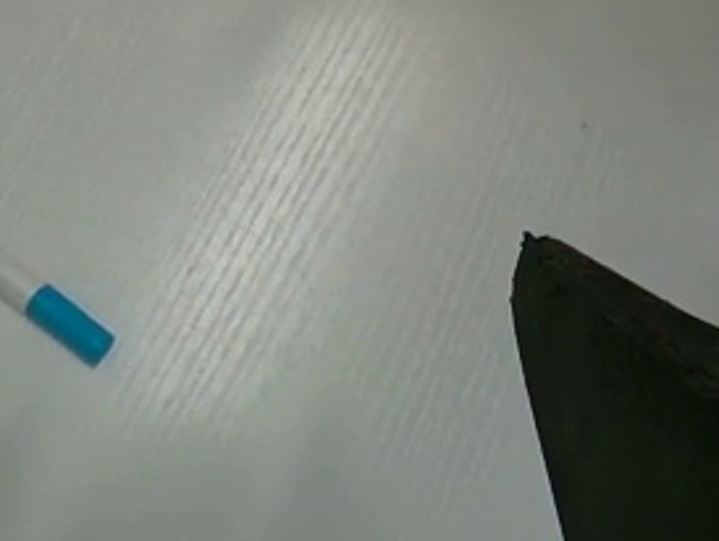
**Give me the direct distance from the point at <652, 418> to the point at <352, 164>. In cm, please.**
27.9

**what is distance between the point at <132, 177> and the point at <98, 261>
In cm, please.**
3.2

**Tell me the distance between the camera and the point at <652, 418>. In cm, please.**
10.4

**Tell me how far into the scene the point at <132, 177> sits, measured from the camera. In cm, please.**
36.1

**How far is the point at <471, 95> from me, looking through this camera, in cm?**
38.9

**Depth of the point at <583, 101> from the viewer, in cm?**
39.7

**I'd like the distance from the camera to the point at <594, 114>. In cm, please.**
39.7

